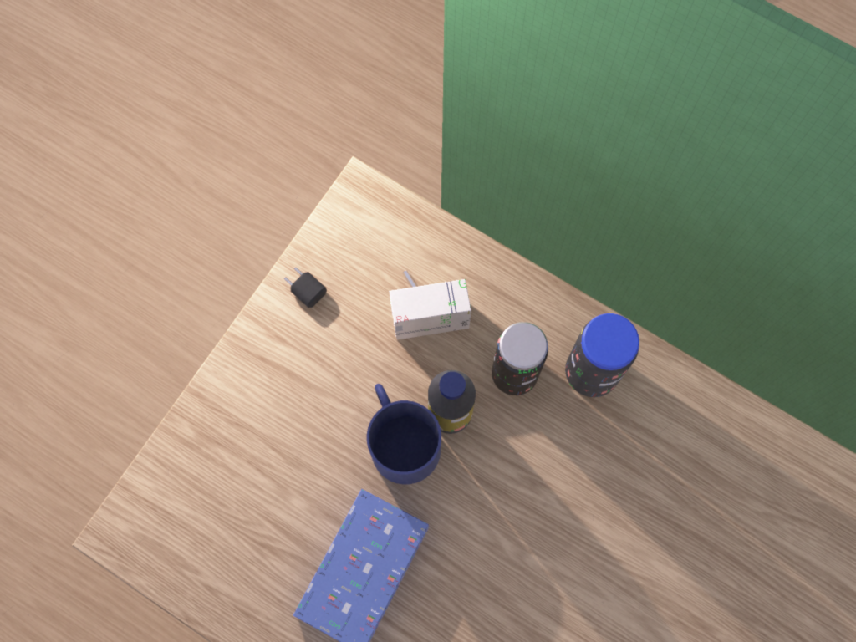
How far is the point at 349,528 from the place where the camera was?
1256 millimetres

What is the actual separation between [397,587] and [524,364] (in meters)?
0.32

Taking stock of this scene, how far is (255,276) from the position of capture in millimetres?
2341

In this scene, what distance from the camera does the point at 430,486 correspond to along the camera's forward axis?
1309 mm

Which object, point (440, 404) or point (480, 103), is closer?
point (440, 404)

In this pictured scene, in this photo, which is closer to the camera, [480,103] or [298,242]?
[298,242]

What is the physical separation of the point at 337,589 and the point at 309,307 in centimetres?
36.5

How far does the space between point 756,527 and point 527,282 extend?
425 mm

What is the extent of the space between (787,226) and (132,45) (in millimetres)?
1700

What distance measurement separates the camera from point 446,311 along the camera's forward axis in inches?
50.77

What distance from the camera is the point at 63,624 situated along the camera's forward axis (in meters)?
2.13

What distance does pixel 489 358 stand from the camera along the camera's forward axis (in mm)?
1356

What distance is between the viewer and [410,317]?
50.69 inches

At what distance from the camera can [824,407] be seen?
1.92 meters

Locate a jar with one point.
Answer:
(602, 354)

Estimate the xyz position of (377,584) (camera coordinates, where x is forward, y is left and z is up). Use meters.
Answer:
(1.237, 0.060, -0.314)

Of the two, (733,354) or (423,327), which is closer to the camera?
(423,327)

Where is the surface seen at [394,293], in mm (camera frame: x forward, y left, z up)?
(1296, 41, 34)
